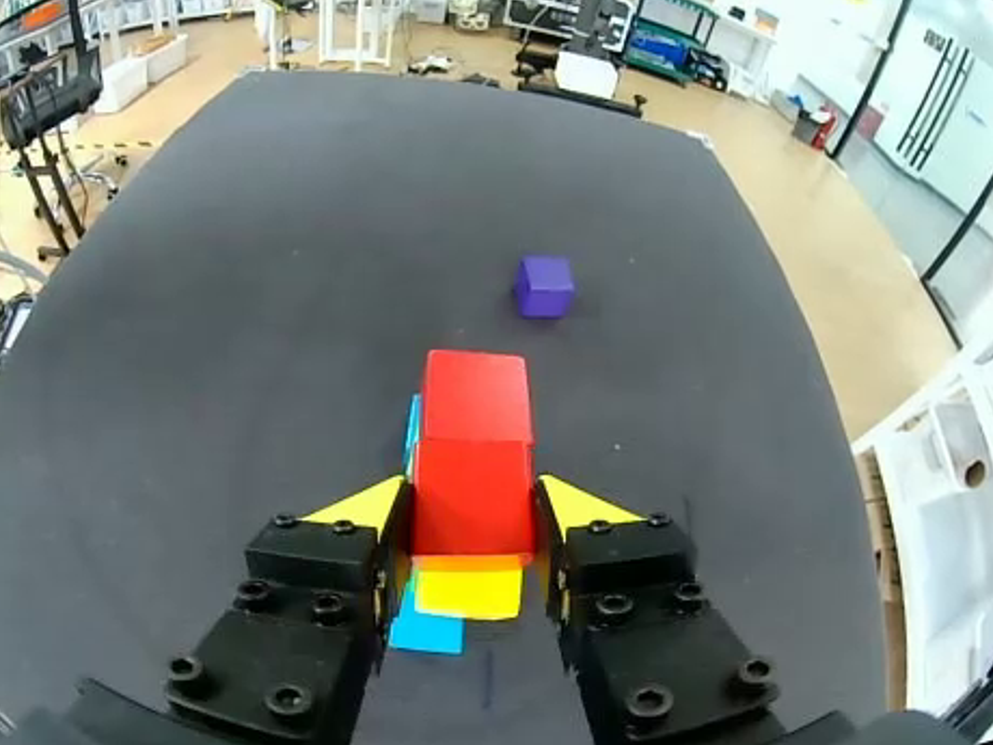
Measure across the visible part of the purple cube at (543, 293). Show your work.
Actual size ≈ 3.9 cm
Edges: (543, 258), (543, 316)
Apparent size = 316 - 258 = 58 px
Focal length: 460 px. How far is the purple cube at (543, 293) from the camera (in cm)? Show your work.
Distance from the camera = focal length × actual size / apparent size = 460 × 3.9 / 58 = 30.9 cm
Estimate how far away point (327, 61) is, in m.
2.328
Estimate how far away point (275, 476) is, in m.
0.212
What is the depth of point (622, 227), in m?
0.399
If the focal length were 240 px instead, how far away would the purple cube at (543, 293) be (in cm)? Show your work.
Distance from the camera = focal length × actual size / apparent size = 240 × 3.9 / 58 = 16.1 cm
